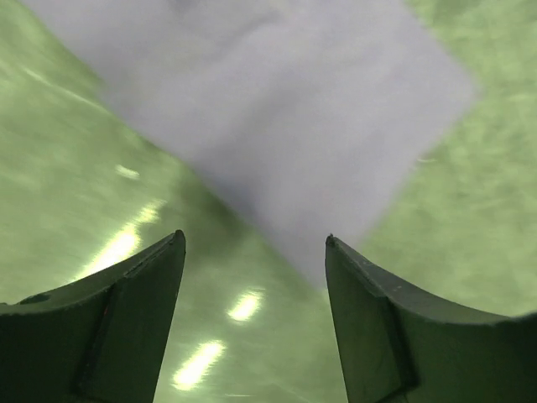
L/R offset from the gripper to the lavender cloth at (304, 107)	Right: 3 centimetres
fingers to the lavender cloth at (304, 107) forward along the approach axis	15 centimetres
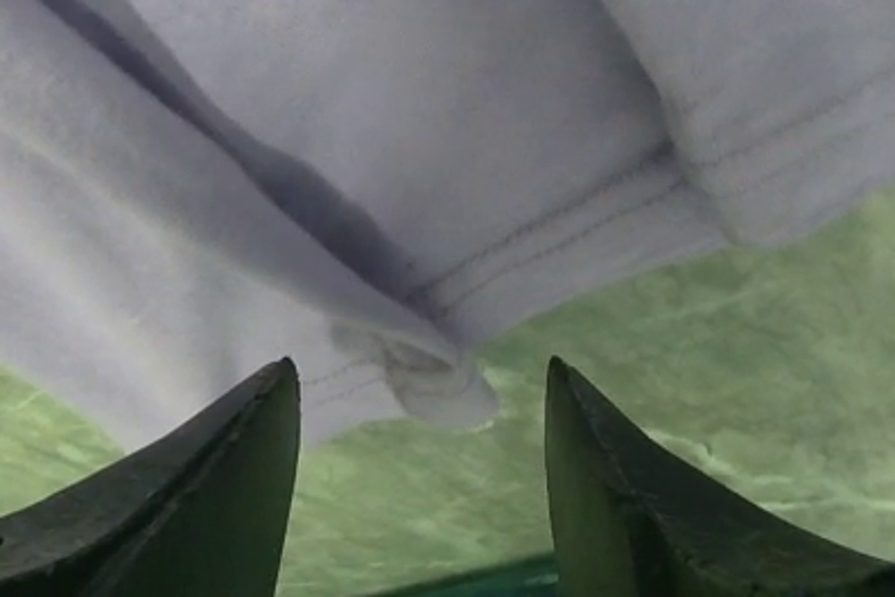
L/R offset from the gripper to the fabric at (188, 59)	Left: 3 centimetres
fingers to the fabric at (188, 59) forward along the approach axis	2 centimetres
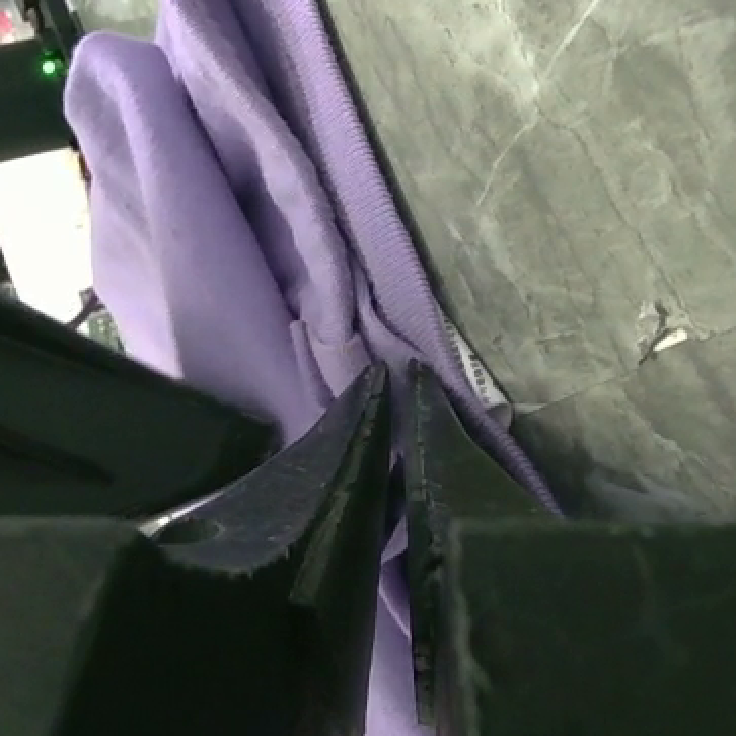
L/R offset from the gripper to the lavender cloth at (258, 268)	Left: 3 centimetres
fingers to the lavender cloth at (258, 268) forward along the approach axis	3 centimetres
